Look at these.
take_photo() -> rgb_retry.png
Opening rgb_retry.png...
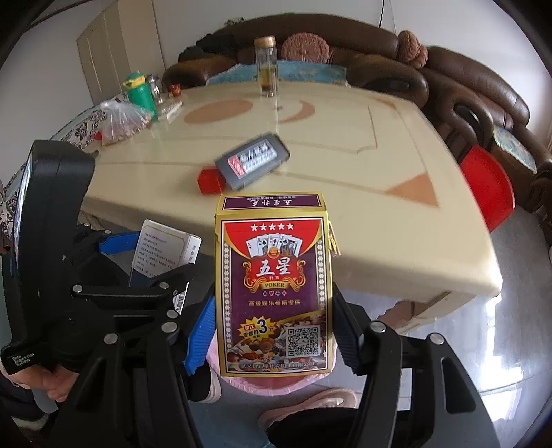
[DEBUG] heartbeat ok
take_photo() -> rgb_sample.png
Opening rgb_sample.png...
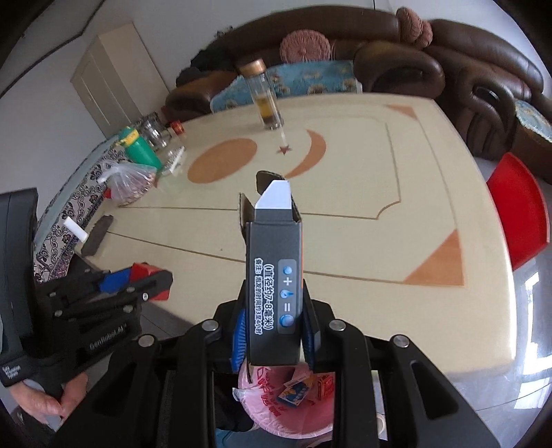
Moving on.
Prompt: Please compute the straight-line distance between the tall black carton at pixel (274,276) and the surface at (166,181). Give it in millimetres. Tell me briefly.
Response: Approximately 592 millimeters.

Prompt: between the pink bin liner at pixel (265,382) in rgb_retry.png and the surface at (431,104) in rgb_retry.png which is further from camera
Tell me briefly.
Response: The surface at (431,104) in rgb_retry.png is more distant.

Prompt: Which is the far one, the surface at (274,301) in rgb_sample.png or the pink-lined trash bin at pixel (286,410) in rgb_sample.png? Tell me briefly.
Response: I'd go with the pink-lined trash bin at pixel (286,410) in rgb_sample.png.

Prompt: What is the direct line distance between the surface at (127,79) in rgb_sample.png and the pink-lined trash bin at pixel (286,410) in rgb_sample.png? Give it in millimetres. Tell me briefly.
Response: Somewhere around 2975 millimeters.

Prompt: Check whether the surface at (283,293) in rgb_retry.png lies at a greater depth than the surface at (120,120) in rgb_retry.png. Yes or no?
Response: no

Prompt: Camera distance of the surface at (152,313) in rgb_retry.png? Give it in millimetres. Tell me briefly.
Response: About 102 millimeters from the camera.

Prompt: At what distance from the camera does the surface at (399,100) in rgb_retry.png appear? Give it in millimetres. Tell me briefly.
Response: Close to 585 millimeters.

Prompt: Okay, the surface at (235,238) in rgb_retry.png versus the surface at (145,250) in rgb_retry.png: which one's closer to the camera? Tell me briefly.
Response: The surface at (235,238) in rgb_retry.png sits closer.

